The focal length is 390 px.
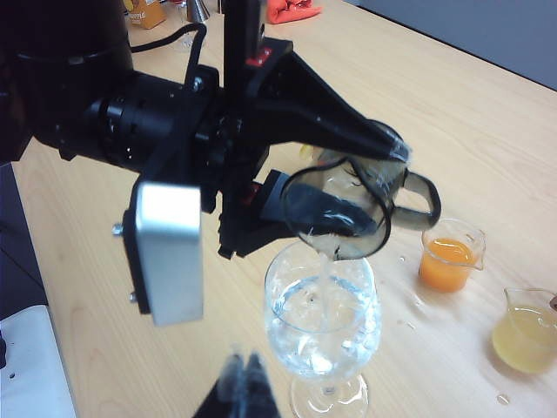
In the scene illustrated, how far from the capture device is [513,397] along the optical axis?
0.356 meters

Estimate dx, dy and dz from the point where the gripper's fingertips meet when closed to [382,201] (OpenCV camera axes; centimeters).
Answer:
(5.7, -4.0, 9.8)

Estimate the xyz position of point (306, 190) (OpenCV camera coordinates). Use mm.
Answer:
(12, -9, 211)

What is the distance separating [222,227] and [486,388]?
29.8 centimetres

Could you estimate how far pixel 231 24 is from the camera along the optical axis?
0.171m

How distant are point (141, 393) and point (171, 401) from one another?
0.112 feet

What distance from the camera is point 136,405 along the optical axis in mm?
390

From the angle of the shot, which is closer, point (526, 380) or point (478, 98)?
point (526, 380)

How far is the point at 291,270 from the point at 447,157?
41.2cm

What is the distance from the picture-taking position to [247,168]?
21.7 cm

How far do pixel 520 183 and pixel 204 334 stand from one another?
44.0 centimetres

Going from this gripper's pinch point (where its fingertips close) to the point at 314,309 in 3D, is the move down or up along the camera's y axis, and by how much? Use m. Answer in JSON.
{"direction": "down", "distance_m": 0.025}

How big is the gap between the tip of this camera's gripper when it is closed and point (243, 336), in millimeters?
345

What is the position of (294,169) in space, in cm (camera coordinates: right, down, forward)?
(1.6, -5.7, 58.9)

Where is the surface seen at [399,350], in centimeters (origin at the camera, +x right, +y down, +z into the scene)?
(11.5, 14.2, 39.6)

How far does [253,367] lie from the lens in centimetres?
8.7

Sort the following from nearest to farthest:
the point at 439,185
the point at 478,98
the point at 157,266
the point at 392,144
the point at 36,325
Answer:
the point at 157,266
the point at 392,144
the point at 36,325
the point at 439,185
the point at 478,98

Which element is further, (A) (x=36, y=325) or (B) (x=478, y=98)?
(B) (x=478, y=98)

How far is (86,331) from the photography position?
0.450 m

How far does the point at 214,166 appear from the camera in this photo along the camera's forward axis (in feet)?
0.666

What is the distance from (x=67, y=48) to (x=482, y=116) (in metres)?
0.601

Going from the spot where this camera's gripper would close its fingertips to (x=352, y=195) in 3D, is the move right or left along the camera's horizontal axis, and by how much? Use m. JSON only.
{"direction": "right", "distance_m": 0.045}

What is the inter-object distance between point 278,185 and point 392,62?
60.0cm

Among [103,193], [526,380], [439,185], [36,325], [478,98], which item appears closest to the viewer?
[526,380]

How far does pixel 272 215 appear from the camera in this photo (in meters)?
0.239

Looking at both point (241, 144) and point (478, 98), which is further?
point (478, 98)

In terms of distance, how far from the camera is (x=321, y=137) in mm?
186
